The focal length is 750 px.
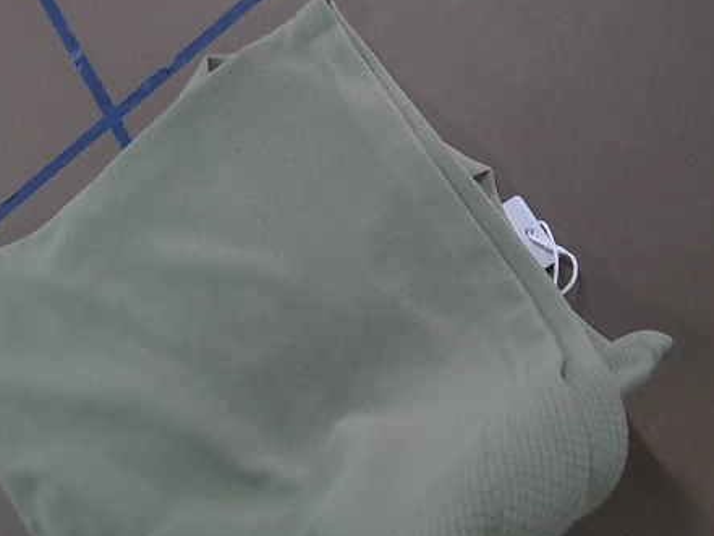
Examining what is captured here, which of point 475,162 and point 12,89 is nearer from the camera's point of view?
point 475,162

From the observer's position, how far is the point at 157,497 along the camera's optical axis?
16.16 inches

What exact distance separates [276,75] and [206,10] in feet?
0.27

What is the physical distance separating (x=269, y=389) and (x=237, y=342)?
0.106 ft

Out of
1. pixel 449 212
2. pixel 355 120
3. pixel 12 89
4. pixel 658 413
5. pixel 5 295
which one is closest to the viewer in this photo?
pixel 658 413

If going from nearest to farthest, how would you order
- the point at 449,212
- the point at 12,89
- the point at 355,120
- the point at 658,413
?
the point at 658,413, the point at 449,212, the point at 355,120, the point at 12,89

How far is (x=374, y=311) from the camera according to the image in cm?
38.7

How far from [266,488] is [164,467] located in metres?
0.06

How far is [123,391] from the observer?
42.9 cm

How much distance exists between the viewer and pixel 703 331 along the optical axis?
34.5cm

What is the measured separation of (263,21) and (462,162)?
0.17 metres

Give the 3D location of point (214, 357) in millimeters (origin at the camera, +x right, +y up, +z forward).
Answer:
(-79, -49, 415)

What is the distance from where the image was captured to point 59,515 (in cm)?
43.1

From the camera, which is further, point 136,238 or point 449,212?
point 136,238

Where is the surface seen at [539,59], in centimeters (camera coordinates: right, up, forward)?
(9.7, 11.1, 39.5)

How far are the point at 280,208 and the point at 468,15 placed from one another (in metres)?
0.15

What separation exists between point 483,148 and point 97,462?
27.7cm

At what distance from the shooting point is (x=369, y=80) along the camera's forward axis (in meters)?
0.42

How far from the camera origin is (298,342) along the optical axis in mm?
399

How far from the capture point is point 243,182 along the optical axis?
43.2 cm

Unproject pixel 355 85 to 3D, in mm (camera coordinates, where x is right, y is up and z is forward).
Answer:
(-1, 103, 419)

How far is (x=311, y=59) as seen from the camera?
43.3cm

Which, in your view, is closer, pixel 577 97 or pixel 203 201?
pixel 577 97
